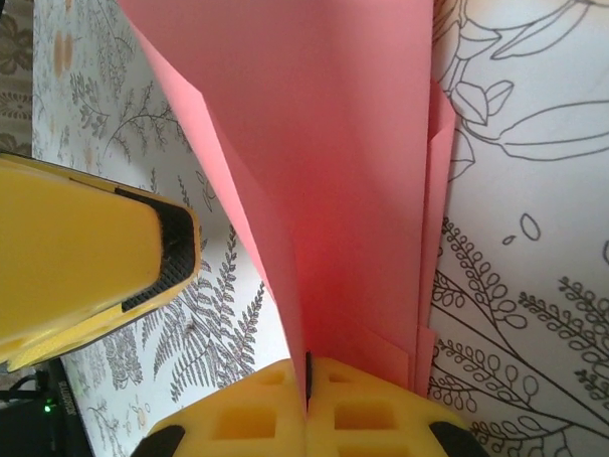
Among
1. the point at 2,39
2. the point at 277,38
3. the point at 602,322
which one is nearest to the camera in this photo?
the point at 602,322

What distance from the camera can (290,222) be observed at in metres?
0.087

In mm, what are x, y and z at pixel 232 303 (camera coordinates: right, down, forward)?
(-25, 26, 134)

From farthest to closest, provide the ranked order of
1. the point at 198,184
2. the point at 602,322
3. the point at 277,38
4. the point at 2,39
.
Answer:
1. the point at 2,39
2. the point at 198,184
3. the point at 277,38
4. the point at 602,322

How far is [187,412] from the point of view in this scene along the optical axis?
0.067m

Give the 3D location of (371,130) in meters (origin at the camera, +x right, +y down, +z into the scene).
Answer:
(0.013, -0.020, 0.079)

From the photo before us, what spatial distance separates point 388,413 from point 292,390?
18 millimetres

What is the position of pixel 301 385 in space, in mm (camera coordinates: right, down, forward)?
(0, 28, 71)

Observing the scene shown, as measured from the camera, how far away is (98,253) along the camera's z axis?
2.70 inches

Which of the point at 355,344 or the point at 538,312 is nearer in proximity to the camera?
the point at 538,312

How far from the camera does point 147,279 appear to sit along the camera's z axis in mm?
73

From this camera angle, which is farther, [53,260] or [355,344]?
[355,344]

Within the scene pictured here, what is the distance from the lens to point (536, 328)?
6.4 cm

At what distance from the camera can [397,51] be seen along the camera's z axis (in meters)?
0.075

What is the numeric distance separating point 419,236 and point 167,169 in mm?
128

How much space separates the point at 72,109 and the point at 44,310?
0.977ft

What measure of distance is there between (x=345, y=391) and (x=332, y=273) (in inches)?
0.98

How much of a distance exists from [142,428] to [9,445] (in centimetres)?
18.8

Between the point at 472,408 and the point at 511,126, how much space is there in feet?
0.167

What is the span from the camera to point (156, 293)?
8.3cm

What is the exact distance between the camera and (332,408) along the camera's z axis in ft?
0.223

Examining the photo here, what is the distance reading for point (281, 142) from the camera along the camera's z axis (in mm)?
82

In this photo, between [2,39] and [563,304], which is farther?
[2,39]
